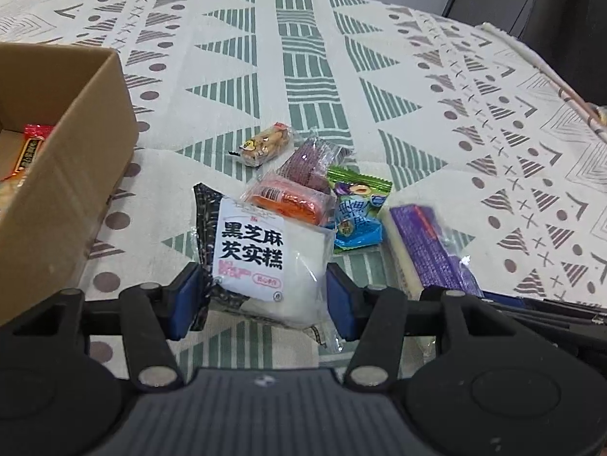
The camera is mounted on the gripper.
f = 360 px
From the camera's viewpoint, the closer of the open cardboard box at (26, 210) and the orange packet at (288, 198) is the open cardboard box.
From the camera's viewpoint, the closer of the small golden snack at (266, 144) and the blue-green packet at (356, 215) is the blue-green packet.
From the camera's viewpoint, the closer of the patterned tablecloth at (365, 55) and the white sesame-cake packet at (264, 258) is the white sesame-cake packet.
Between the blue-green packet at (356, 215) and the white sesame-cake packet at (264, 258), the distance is 12.4 cm.
